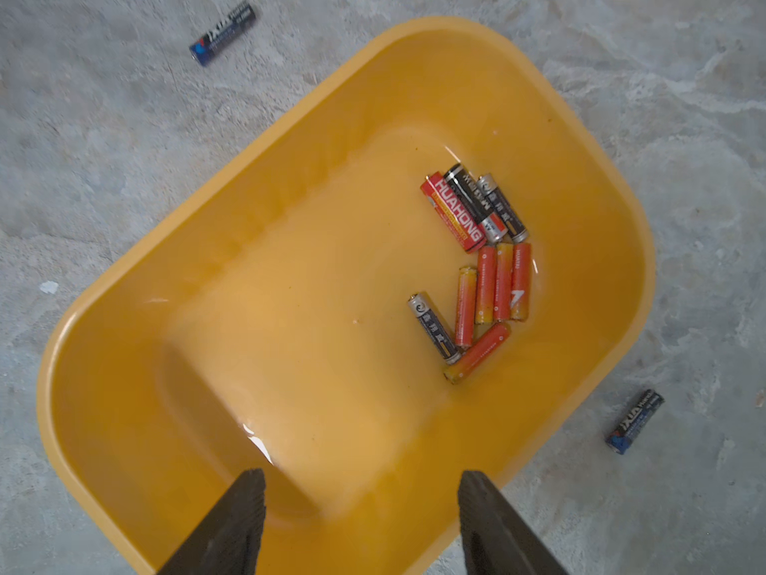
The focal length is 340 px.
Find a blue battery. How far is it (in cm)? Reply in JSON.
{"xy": [619, 440], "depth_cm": 20.7}
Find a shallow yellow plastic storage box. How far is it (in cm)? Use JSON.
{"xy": [243, 351], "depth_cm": 19.7}
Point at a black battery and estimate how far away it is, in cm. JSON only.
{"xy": [420, 305], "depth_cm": 20.1}
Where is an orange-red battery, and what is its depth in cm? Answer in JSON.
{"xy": [500, 332], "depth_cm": 20.0}
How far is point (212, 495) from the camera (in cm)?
17.9
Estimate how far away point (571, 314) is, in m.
0.184
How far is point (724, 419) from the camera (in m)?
0.222
